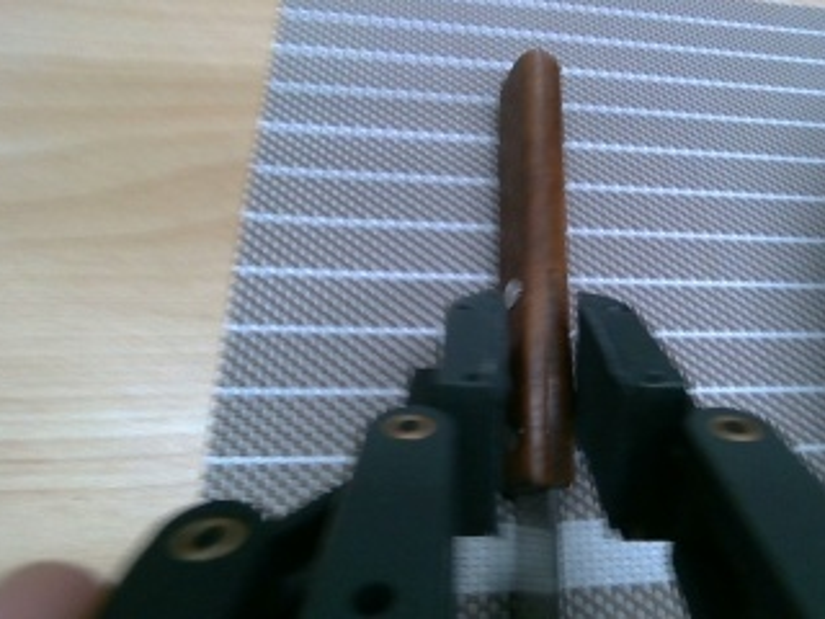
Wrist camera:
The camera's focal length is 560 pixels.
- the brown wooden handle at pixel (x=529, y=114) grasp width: 12 millimeters
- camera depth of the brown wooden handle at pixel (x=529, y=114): 113 millimeters
